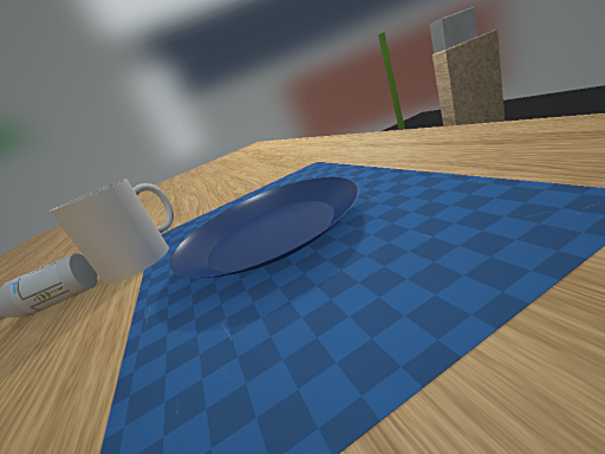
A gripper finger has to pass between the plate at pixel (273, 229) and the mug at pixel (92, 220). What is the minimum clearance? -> 0.062 metres
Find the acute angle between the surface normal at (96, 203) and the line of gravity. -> 90 degrees
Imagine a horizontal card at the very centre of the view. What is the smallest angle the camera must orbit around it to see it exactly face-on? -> 68 degrees
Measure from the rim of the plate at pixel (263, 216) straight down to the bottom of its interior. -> 0.019 metres
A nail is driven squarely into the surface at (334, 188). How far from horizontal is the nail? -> 59 degrees
